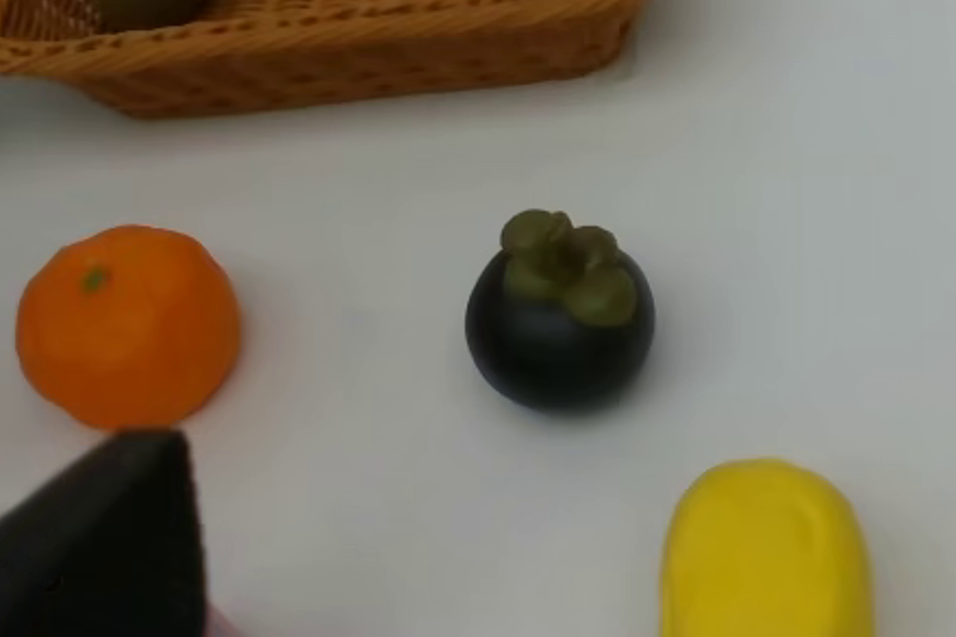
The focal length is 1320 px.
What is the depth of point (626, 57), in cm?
56.7
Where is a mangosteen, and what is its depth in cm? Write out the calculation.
Location: (559, 316)
Endpoints: (519, 403), (605, 231)
Apparent span = √((605 − 519)² + (403 − 231)²) = 192 px
Actual span ≈ 6.1 cm
Depth = focal length × actual span ÷ apparent span = 1320 × 6.1 ÷ 192 = 41.9 cm
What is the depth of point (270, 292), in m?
0.502
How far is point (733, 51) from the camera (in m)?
0.561
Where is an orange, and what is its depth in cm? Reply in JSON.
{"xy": [129, 320], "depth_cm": 44.1}
